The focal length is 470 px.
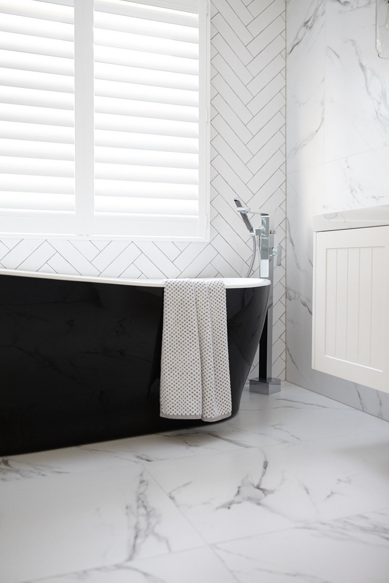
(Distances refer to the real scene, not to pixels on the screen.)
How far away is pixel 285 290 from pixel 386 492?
5.32 ft

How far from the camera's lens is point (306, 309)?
2.75 meters

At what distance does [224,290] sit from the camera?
1.97 metres

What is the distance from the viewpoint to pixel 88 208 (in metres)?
2.51

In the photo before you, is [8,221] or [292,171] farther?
[292,171]

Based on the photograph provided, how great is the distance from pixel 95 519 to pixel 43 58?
2150 mm

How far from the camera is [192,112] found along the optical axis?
8.80 ft

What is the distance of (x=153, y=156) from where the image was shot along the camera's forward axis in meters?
2.60

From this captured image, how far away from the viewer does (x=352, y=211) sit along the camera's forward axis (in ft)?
5.83

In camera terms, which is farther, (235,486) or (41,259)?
(41,259)

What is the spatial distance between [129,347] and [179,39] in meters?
1.82

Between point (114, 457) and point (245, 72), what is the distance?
230cm

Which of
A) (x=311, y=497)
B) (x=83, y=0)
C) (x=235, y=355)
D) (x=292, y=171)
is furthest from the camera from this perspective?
(x=292, y=171)

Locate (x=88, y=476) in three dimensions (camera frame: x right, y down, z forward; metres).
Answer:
(-0.35, 0.62, 1.58)

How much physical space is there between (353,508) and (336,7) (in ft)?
7.85

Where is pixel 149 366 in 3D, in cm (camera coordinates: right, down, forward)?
(-18, 29, 186)

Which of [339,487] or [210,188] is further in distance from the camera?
[210,188]

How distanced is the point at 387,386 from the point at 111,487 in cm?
98

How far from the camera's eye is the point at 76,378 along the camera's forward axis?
1.73 meters

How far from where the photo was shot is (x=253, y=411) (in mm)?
2322

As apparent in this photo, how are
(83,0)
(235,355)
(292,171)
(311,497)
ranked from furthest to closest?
(292,171)
(83,0)
(235,355)
(311,497)

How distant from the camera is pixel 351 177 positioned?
7.82 ft

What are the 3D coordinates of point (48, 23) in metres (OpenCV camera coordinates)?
(-0.74, -1.35, 2.38)
